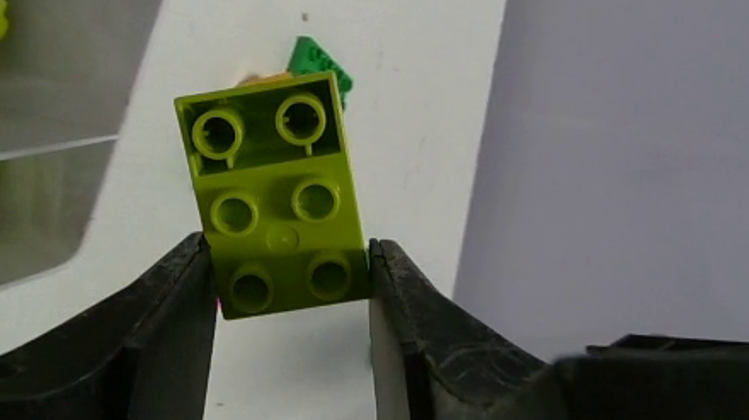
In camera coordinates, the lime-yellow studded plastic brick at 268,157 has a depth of 0.14 metres.
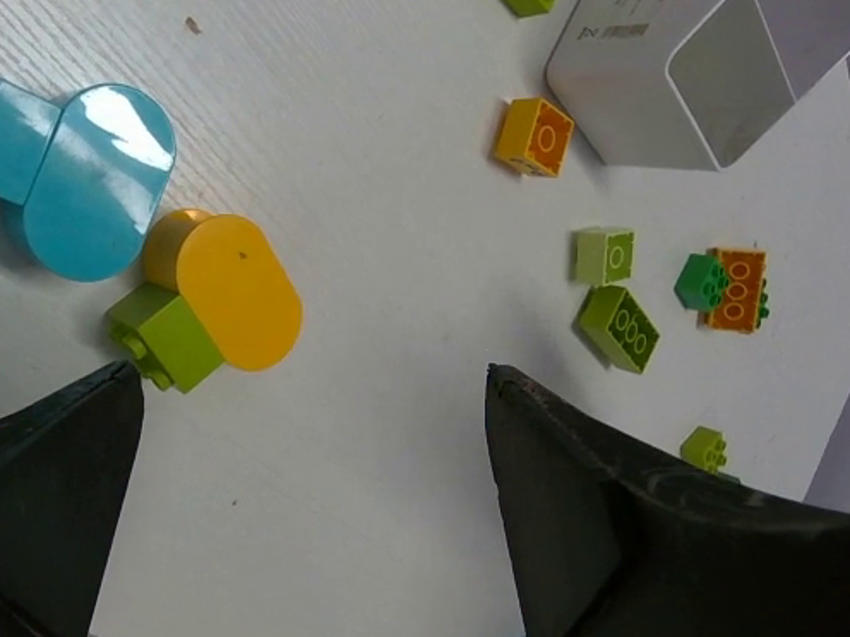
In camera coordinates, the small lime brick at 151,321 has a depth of 0.23 metres.
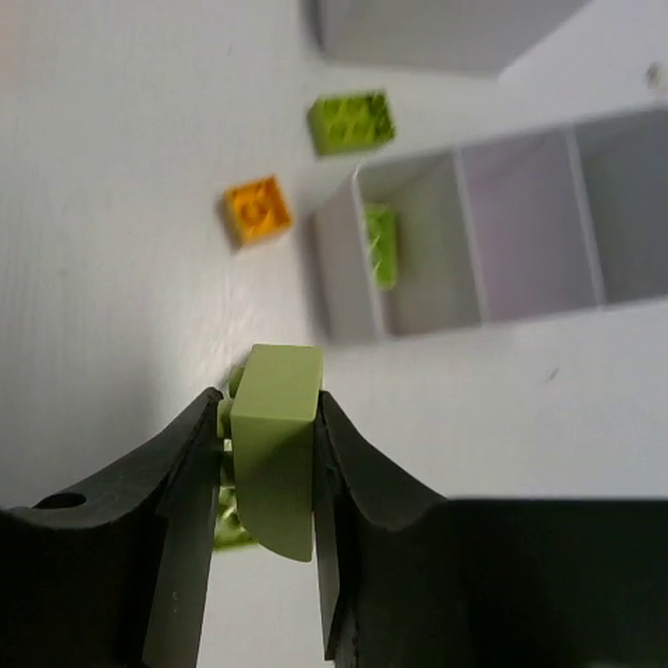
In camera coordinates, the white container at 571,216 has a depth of 0.27 metres.
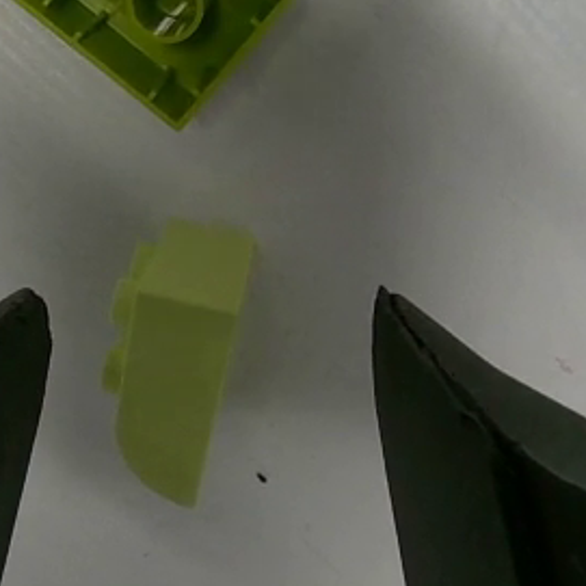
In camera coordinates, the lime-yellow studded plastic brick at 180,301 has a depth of 0.15 metres.
